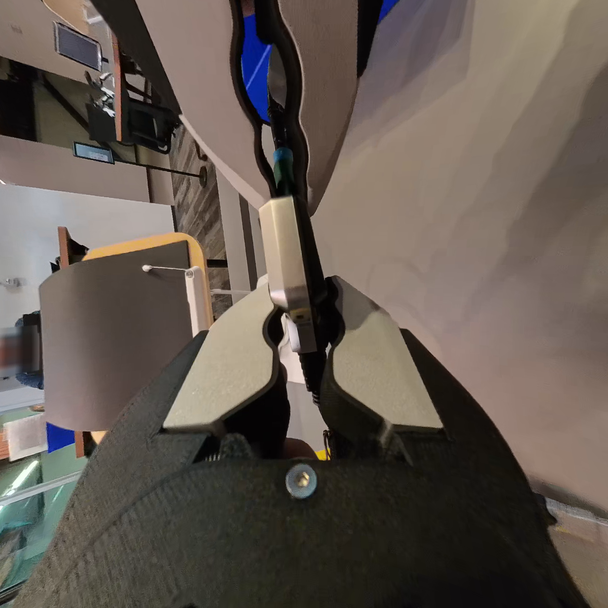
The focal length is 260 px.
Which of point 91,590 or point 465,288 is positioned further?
point 465,288

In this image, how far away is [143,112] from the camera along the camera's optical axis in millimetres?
2263

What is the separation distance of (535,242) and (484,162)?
81mm

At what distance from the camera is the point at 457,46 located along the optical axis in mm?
228

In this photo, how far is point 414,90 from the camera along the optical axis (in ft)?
0.865

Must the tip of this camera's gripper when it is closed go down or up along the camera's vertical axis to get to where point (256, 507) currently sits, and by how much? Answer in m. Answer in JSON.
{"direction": "down", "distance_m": 0.047}

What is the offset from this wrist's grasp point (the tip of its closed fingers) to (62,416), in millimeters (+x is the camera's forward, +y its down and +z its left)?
(321, 215, 440)

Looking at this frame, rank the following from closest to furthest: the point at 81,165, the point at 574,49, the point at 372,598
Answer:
the point at 372,598 < the point at 574,49 < the point at 81,165

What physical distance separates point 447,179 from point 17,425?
188.5cm

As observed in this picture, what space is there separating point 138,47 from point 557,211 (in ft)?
0.851

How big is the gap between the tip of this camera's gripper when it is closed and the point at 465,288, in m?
0.181

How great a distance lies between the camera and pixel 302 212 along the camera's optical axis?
8.5 centimetres

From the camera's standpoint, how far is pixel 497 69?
0.207 meters

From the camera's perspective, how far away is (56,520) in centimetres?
392.7

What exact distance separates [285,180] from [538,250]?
20.7 centimetres

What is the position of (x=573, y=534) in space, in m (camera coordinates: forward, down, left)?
(0.194, 0.175, -0.205)

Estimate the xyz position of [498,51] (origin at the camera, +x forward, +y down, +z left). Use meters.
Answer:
(0.206, -0.204, -0.157)

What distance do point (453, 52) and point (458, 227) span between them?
0.157m

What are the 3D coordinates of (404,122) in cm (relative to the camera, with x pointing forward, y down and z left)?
(27.5, -19.6, -10.8)

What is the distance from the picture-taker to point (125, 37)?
7.4 cm

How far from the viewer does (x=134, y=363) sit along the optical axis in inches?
16.30

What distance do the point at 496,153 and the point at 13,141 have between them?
689.8cm

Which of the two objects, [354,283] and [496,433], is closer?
[496,433]

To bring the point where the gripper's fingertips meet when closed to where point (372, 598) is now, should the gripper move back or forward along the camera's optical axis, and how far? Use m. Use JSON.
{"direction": "back", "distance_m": 0.106}

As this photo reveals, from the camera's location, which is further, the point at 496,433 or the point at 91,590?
the point at 496,433

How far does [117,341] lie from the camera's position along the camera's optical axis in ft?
1.388

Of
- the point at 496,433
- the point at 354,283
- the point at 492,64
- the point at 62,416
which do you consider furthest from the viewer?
the point at 62,416
